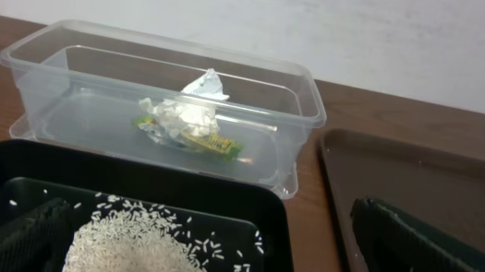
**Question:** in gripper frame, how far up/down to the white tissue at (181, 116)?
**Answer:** down 6.1 cm

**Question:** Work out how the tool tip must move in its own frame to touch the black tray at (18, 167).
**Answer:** left 18.2 cm; down 10.4 cm; forward 15.7 cm

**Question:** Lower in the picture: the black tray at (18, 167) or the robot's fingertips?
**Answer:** the robot's fingertips

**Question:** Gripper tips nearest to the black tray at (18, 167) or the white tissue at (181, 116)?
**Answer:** the white tissue

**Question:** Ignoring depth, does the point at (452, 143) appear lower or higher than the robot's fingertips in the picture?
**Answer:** higher

